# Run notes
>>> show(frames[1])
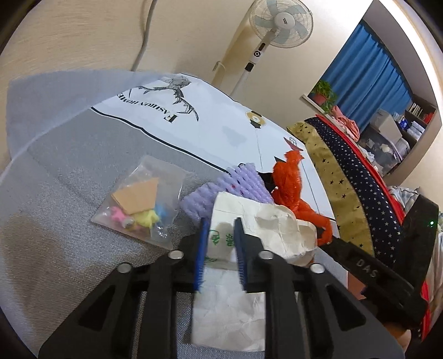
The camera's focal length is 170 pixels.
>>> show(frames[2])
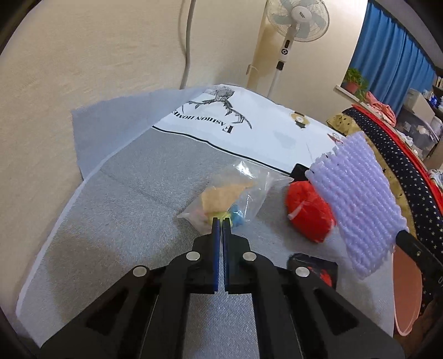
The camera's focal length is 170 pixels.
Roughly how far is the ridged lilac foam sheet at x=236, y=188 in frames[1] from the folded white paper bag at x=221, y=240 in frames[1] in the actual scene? ~5.1 cm
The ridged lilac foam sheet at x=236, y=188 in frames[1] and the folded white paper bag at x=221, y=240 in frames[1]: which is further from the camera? the ridged lilac foam sheet
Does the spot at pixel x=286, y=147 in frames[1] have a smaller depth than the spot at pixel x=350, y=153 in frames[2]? no
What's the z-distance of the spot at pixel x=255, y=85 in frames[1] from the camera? ~126.1 cm
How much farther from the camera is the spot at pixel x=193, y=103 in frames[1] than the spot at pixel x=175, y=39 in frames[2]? 14.1 cm
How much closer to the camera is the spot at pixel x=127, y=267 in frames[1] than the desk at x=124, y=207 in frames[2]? 8.4 cm
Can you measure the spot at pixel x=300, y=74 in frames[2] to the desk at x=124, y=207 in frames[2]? ~151.9 cm
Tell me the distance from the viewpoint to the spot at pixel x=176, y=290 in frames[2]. ~5.5 cm
